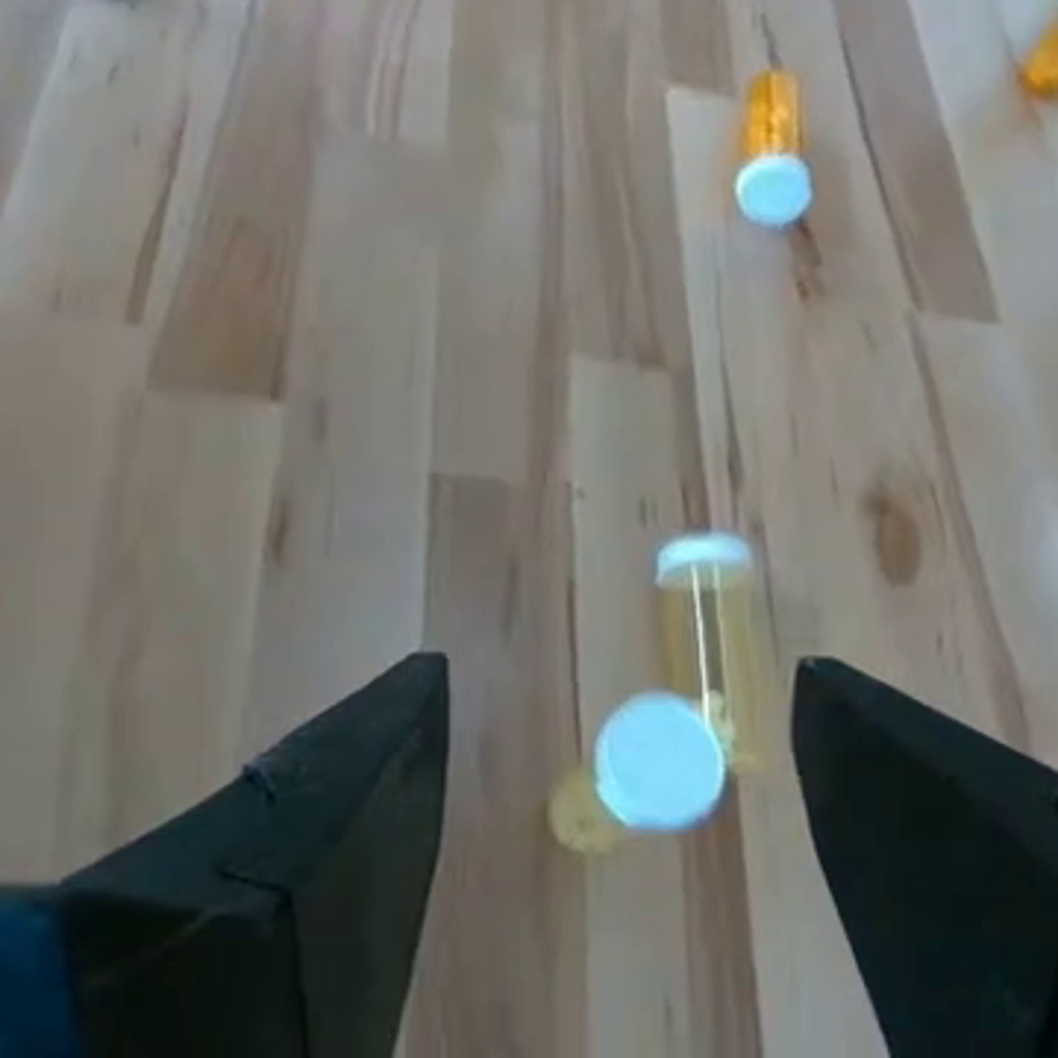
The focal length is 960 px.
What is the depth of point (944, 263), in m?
0.375
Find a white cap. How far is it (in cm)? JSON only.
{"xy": [659, 765], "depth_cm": 19.3}
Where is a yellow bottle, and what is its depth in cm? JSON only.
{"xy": [771, 174], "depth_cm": 34.6}
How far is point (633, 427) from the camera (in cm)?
30.5
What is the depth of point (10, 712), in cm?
22.6
